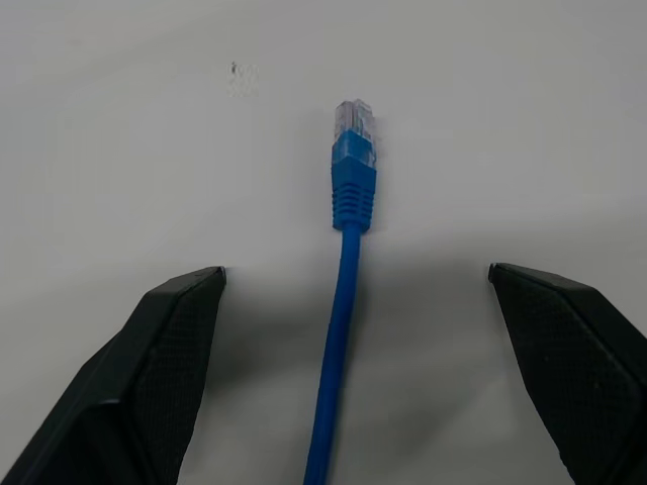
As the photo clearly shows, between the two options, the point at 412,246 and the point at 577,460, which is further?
the point at 412,246

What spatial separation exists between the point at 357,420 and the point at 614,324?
2.20 inches

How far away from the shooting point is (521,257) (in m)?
0.11

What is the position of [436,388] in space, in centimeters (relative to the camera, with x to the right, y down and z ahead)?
(2.8, 3.5, 9.6)

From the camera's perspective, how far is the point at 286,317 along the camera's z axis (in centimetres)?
10.1

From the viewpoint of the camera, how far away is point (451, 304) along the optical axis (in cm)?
10.4

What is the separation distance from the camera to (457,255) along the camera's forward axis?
0.11 meters

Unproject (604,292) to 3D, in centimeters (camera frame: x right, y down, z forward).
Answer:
(7.6, 1.3, 10.6)

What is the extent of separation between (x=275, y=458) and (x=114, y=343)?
0.156 feet

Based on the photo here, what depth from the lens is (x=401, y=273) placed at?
10.6 centimetres

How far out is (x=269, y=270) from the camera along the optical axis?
4.16 inches

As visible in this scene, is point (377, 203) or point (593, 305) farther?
point (377, 203)

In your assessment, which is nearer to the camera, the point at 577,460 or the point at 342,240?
the point at 577,460

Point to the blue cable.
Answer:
[346,253]

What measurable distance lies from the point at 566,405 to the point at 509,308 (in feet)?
0.08

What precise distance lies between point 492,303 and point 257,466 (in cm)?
7.0

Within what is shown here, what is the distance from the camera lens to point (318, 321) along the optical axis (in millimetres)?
101

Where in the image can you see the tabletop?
[121, 120]

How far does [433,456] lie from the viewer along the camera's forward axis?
0.298ft
